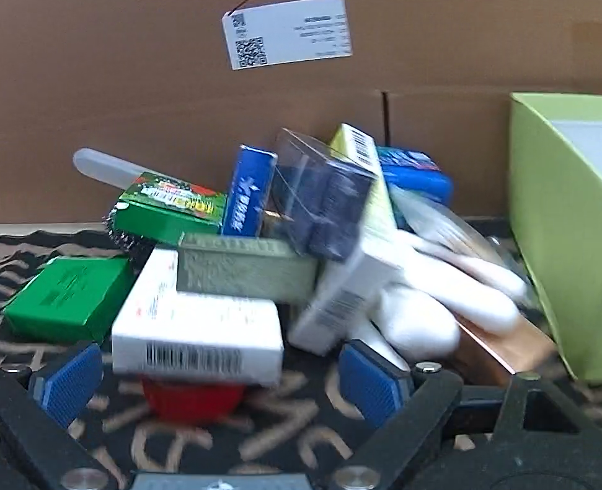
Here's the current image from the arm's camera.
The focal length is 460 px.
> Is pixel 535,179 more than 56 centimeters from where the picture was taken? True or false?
false
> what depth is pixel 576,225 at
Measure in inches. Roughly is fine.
around 7 inches
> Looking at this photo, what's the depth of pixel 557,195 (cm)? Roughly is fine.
around 21 centimeters
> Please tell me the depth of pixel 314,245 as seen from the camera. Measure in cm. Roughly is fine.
around 20 centimeters
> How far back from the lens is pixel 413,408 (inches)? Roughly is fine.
around 3 inches
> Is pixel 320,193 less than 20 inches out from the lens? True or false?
true
